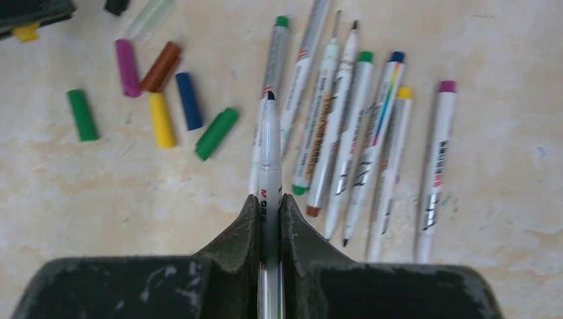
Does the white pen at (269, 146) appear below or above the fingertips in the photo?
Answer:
above
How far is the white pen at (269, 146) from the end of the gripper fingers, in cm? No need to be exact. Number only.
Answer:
3
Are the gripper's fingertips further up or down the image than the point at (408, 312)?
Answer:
up
